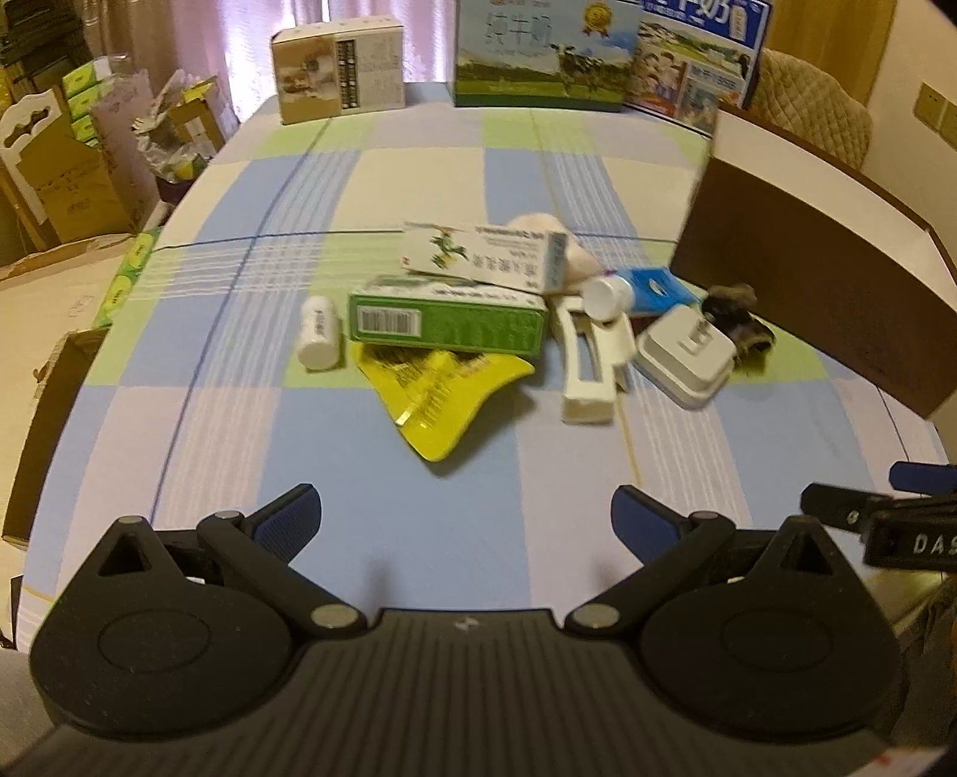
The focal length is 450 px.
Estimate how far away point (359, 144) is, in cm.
48.7
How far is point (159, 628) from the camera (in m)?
0.047
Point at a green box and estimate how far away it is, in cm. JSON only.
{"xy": [420, 311], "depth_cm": 25.5}
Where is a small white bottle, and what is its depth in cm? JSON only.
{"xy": [317, 352], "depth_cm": 27.0}
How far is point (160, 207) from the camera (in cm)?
97.3
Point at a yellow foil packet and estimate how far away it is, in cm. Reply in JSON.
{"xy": [433, 392], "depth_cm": 25.0}
